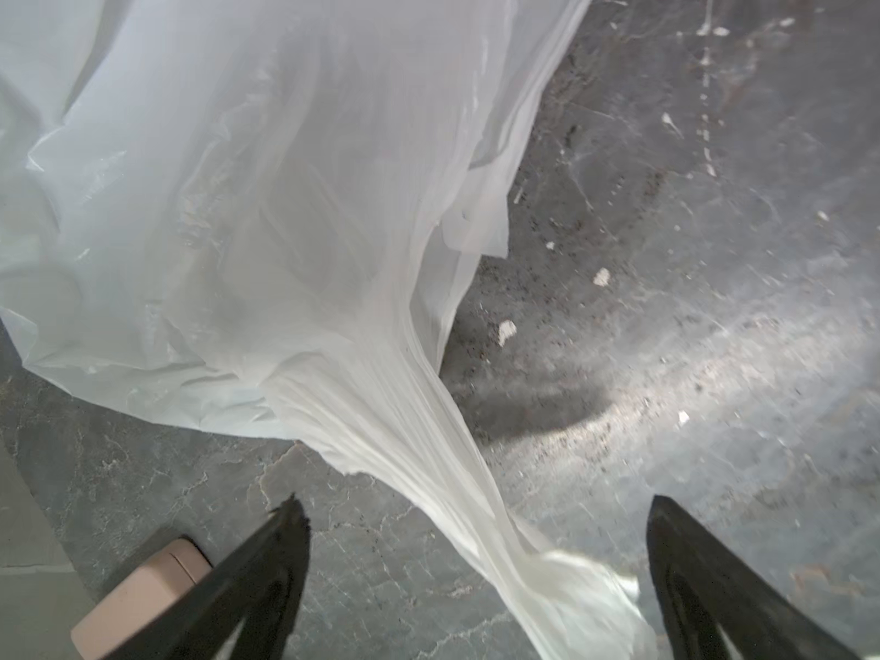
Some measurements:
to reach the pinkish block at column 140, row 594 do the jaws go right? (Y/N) N
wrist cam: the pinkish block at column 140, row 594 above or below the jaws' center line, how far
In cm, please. down by 20.8
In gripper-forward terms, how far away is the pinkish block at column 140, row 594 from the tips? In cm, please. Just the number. 9.3
